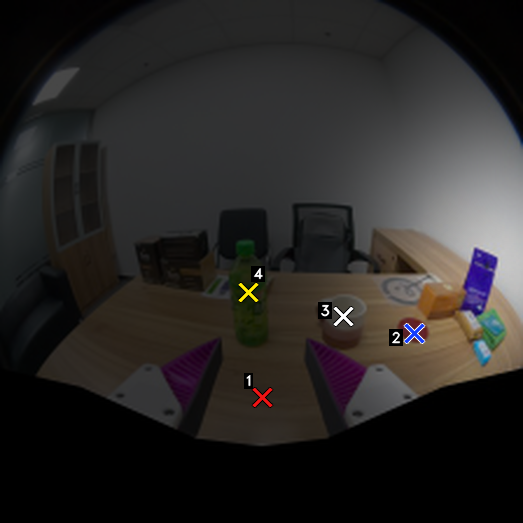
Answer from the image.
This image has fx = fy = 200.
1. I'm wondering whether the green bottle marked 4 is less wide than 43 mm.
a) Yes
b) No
b
